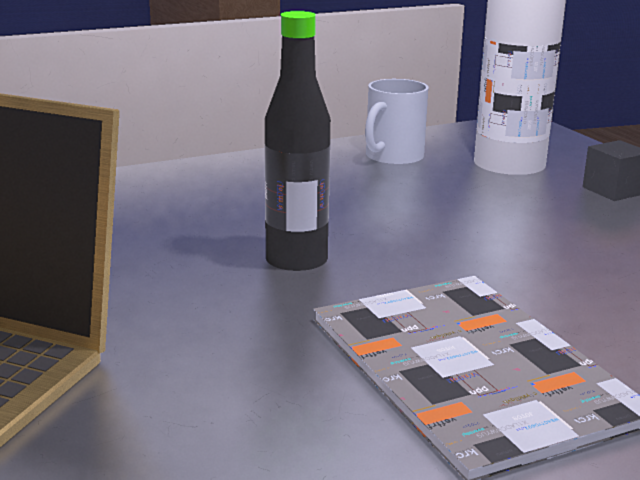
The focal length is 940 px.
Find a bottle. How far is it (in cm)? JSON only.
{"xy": [297, 154], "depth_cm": 83.6}
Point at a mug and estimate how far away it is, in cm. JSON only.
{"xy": [396, 120], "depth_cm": 114.2}
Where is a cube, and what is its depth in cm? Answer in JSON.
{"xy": [613, 170], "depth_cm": 105.1}
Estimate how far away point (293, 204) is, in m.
0.85
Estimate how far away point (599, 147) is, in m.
1.07
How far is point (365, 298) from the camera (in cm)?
80.9
